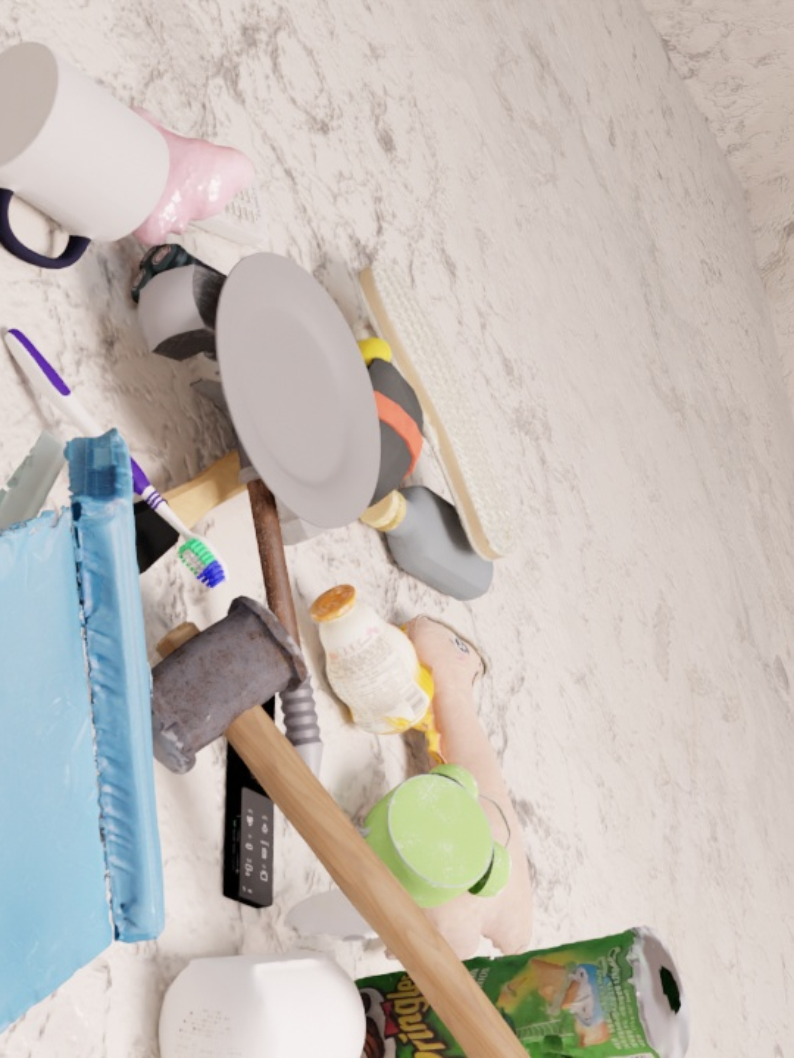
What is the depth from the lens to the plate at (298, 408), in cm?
84.5
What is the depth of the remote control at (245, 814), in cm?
82.4
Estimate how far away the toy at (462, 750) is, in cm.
98.5
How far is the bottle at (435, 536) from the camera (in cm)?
109.8
